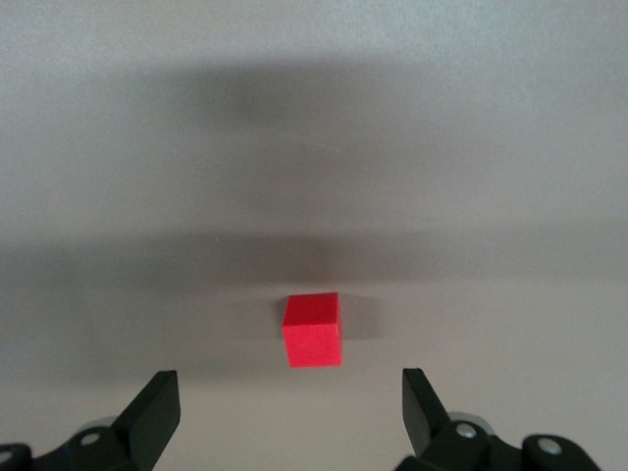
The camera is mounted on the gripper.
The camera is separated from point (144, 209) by 25.0 cm.
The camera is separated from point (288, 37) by 20.0 cm.
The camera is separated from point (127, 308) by 28.7 cm.
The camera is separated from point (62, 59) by 21.3 cm.
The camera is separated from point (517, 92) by 20.4 cm.
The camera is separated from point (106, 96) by 22.0 cm.
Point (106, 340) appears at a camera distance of 30.2 cm.
